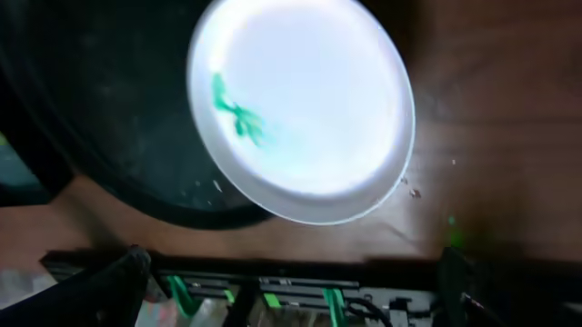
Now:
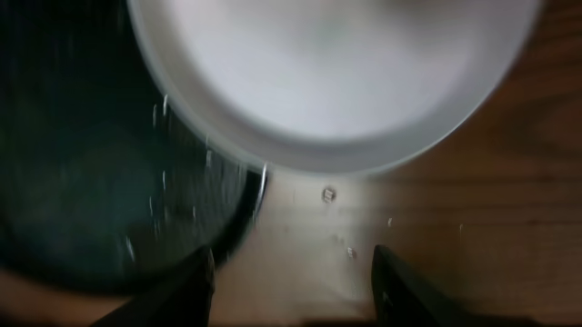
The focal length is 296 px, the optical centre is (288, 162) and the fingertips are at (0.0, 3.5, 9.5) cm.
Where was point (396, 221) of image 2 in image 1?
[460, 160]
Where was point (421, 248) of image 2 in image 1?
[484, 188]
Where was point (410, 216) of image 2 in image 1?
[473, 156]
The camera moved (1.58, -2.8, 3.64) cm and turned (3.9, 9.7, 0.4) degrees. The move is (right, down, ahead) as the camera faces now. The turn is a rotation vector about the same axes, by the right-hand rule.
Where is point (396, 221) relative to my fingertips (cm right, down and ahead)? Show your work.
In image 1: (460, 160)
Lens distortion: small
Without the rotation = (460, 160) rotated by (-3.9, -9.7, -0.4) degrees = (399, 179)
Disparity in y = 179 - 221 = -42 px
Pixels from centre = 179 - 162 = 17 px
Depth = (focal length * move down - pixels from centre * move ahead) / disparity = (296 * (-2.8) - 17 * 3.64) / (-42) = (-828.8 - 61.88) / (-42) = -890.68 / (-42) = 21.2 cm
Right of the camera = (x - centre x) * depth / focal length = (396 - 288) * 21.2 / 296 = 7.7 cm
Down from the camera = (y - centre y) * depth / focal length = (221 - 162) * 21.2 / 296 = 4.2 cm
Offset = (right, down, depth) - fingertips = (7.7, 4.2, 21.2) - (0.0, 3.5, 9.5) = (7.7, 0.7, 11.7) cm
If I closed now, would that point be between the fingertips? no
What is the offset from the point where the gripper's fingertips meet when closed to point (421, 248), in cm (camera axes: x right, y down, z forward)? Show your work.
In image 1: (484, 188)
Lens distortion: small
Without the rotation = (484, 188) rotated by (-3.9, -9.7, -0.4) degrees = (420, 204)
Disparity in y = 204 - 248 = -44 px
Pixels from centre = 204 - 162 = 42 px
Depth = (focal length * move down - pixels from centre * move ahead) / disparity = (296 * (-2.8) - 42 * 3.64) / (-44) = (-828.8 - 152.88) / (-44) = -981.68 / (-44) = 22.3 cm
Right of the camera = (x - centre x) * depth / focal length = (421 - 288) * 22.3 / 296 = 10.0 cm
Down from the camera = (y - centre y) * depth / focal length = (248 - 162) * 22.3 / 296 = 6.5 cm
Offset = (right, down, depth) - fingertips = (10.0, 6.5, 22.3) - (0.0, 3.5, 9.5) = (10.0, 3.0, 12.8) cm
If I closed now, would that point be between the fingertips? no
